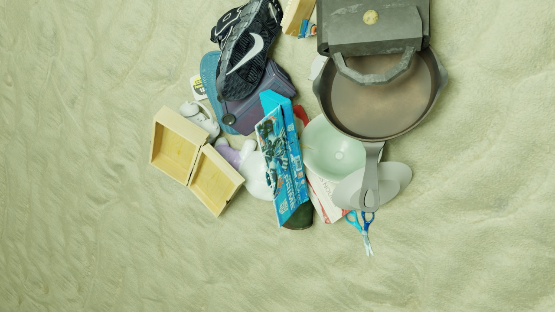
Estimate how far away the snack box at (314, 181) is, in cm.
90.0
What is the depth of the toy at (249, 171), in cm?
98.2
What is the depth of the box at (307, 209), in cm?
80.9
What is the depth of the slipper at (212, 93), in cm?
95.3
